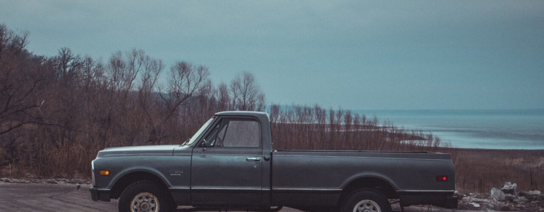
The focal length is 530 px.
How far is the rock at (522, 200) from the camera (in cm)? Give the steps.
Edges: (513, 200), (530, 201)
Physical span ~ 39.5 cm
Span in the image = sqrt((530 - 513)**2 + (201 - 200)**2) = 17 px
Depth = focal length * physical span / span in the image = 530 * 39.5 / 17 = 1231.5 cm
